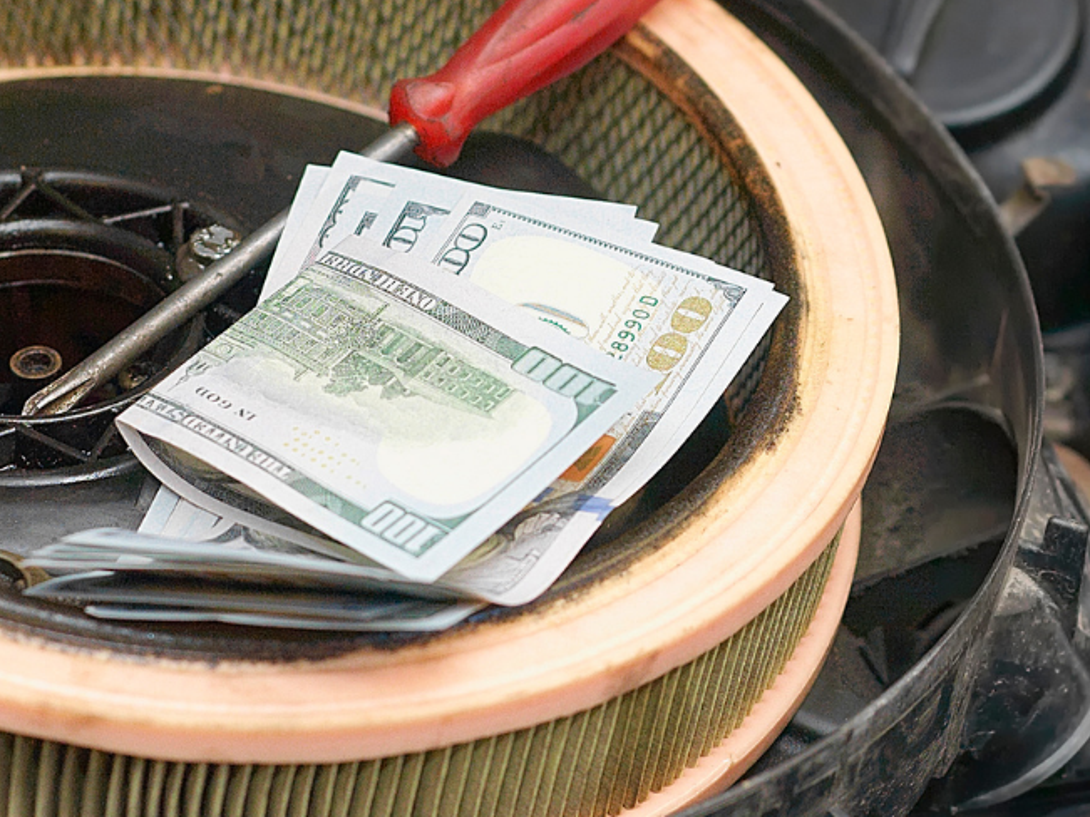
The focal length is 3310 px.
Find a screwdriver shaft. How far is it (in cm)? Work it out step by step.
Position in the image: (185, 302)
Edge pixels: (24, 414), (412, 129)
Apparent size = sqrt((412 - 24)^2 + (414 - 129)^2) = 481 px
True size: about 8.9 cm
Depth = focal length * true size / apparent size = 3310 * 8.9 / 481 = 61.2 cm
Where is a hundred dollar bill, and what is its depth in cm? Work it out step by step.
Position in the image: (390, 405)
Edge pixels: (118, 417), (627, 412)
Apparent size = sqrt((627 - 118)^2 + (417 - 412)^2) = 509 px
True size: about 8.9 cm
Depth = focal length * true size / apparent size = 3310 * 8.9 / 509 = 57.9 cm
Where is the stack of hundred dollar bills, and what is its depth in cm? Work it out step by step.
Position in the image: (417, 412)
Edge pixels: (35, 593), (720, 265)
Apparent size = sqrt((720 - 35)^2 + (593 - 265)^2) = 759 px
True size: about 13.3 cm
Depth = focal length * true size / apparent size = 3310 * 13.3 / 759 = 58.0 cm
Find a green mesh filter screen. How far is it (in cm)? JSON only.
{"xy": [181, 22], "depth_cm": 69.6}
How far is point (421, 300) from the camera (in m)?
0.611
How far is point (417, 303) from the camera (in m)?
0.610
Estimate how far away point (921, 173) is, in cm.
68.6
